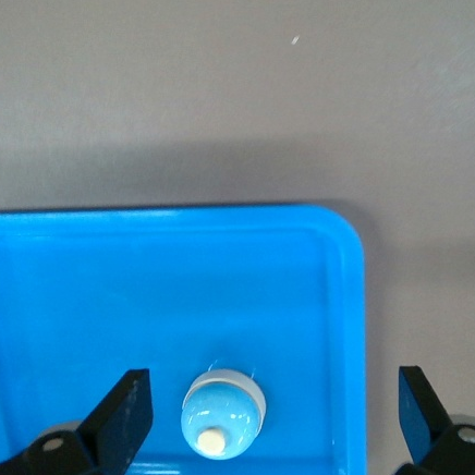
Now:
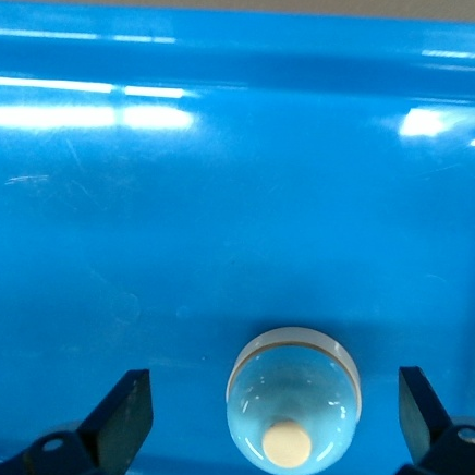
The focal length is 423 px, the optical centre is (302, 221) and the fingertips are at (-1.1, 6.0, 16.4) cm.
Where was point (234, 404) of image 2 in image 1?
[185, 417]
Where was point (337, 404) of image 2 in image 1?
[244, 416]
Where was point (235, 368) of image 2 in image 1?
[187, 395]
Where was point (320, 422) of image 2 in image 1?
[233, 427]
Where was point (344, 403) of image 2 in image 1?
[249, 414]
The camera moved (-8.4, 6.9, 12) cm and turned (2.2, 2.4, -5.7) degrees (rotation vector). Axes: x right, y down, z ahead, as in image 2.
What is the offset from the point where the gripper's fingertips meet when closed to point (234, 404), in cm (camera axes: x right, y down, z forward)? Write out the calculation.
Match in image 1: (185, 417)
Lens distortion: small
With the camera's turn undone = (185, 417) rotated by (-2.2, -2.4, 5.7) degrees = (143, 426)
Shift in x = 143 - 234 = -91 px
Pixels from centre = 143 - 302 = -159 px
Depth = (focal length × move right - pixels from centre × move ahead) / shift = (423 × (-8.4) - (-159) × 12) / (-91) = (-3553.2 - (-1908)) / (-91) = -1645.2 / (-91) = 18.1 cm
Right of the camera = (x - centre x) × depth / focal length = (234 - 302) × 18.1 / 423 = -2.9 cm
Down from the camera = (y - centre y) × depth / focal length = (404 - 221) × 18.1 / 423 = 7.8 cm
Offset = (right, down, depth) - fingertips = (-2.9, 7.8, 18.1) - (-1.1, 6.0, 16.4) = (-1.8, 1.8, 1.7) cm
Between the fingers? no
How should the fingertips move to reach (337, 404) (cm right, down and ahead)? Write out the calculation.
Match in image 1: (244, 416)
Lens distortion: small
With the camera's turn undone = (244, 416) rotated by (-2.2, -2.4, 5.7) degrees = (204, 430)
Shift in x = 204 - 337 = -133 px
Pixels from centre = 204 - 302 = -98 px
Depth = (focal length × move right - pixels from centre × move ahead) / shift = (423 × (-8.4) - (-98) × 12) / (-133) = (-3553.2 - (-1176)) / (-133) = -2377.2 / (-133) = 17.9 cm
Right of the camera = (x - centre x) × depth / focal length = (337 - 302) × 17.9 / 423 = 1.5 cm
Down from the camera = (y - centre y) × depth / focal length = (404 - 221) × 17.9 / 423 = 7.7 cm
Offset = (right, down, depth) - fingertips = (1.5, 7.7, 17.9) - (-1.1, 6.0, 16.4) = (2.6, 1.7, 1.5) cm
Between the fingers? no
